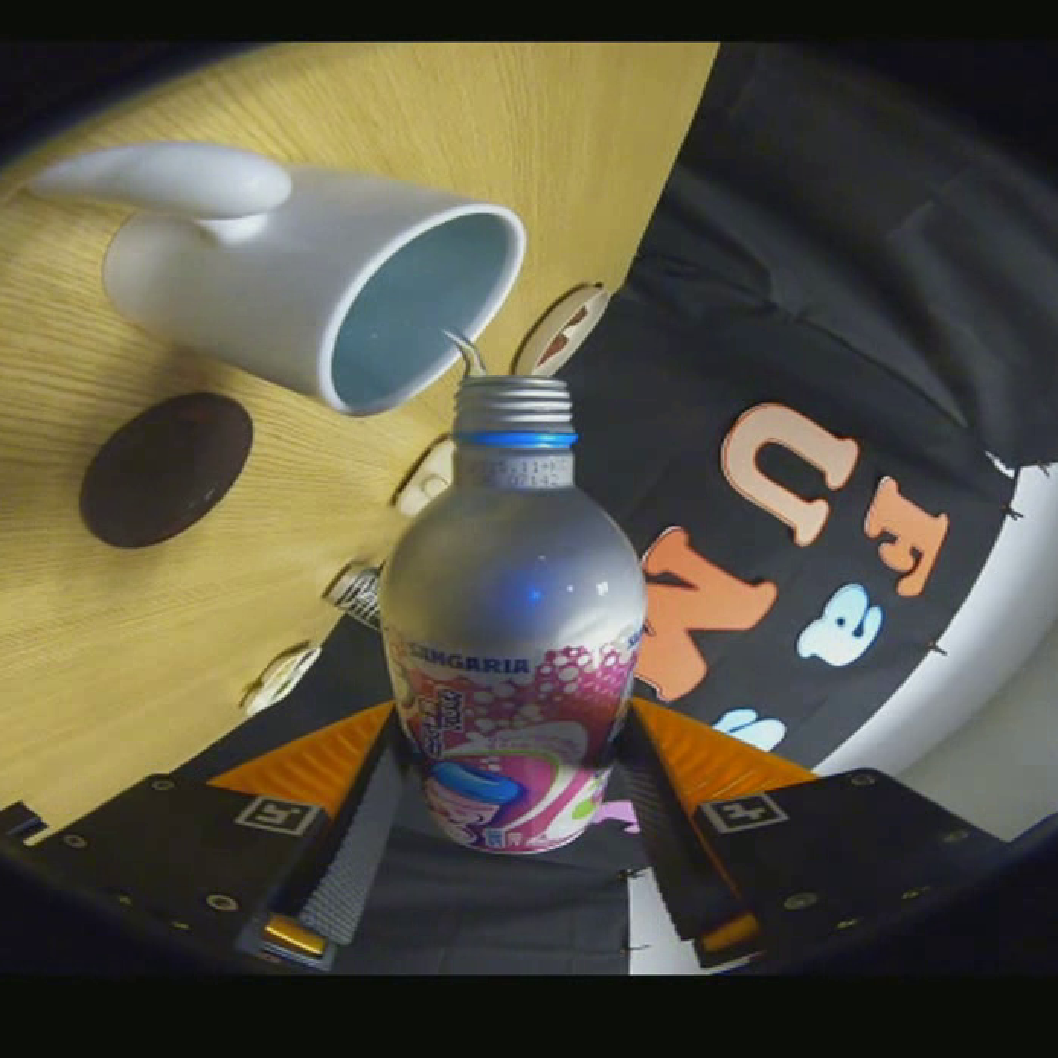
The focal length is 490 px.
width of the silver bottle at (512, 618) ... 2.4 in.
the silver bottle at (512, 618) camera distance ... 3.9 in.
